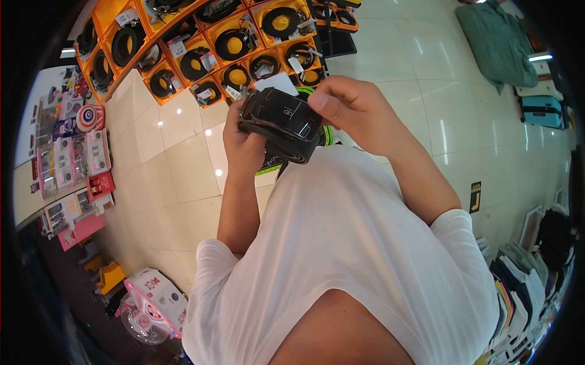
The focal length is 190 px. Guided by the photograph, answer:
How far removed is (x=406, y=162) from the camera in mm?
195

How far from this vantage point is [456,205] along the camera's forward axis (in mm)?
230

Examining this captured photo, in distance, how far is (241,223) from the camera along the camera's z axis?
32.4cm

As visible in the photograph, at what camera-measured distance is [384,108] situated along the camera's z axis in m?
0.162

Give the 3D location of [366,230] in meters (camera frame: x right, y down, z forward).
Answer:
(0.078, 0.045, 0.202)

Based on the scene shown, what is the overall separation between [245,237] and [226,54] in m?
0.537

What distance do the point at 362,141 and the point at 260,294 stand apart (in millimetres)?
195

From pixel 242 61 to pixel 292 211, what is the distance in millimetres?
717

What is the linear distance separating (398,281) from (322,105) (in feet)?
0.610

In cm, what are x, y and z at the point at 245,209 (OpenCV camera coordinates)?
(-9.5, 3.3, 31.7)

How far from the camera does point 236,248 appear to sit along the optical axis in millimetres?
337

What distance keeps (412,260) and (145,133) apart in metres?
2.521

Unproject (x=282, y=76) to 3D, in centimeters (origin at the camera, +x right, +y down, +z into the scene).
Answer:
(-2.6, -17.9, 25.3)

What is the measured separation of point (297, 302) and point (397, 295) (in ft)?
0.323

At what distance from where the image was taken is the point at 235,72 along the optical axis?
0.671 metres

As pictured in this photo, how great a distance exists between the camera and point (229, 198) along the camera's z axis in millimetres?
303

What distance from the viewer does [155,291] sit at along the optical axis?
1.844 meters

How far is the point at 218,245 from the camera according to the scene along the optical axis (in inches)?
11.25
